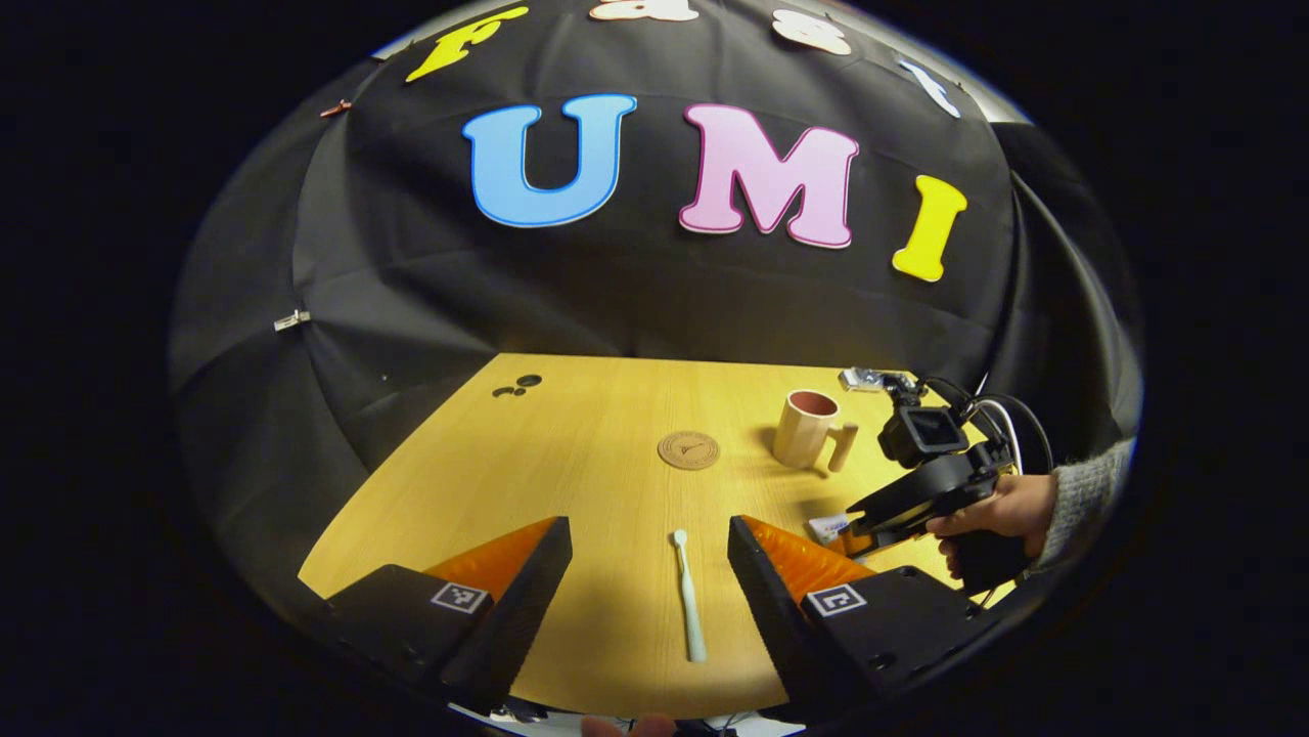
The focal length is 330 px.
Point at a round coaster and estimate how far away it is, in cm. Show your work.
Position in the image: (688, 448)
Opposite edges: (658, 450), (719, 450)
Apparent size = 719 - 658 = 61 px
Physical size: about 9.1 cm
Depth = focal length * physical size / apparent size = 330 * 9.1 / 61 = 49.2 cm
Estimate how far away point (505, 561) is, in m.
0.098
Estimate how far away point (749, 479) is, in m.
0.403
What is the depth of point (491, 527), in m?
0.299
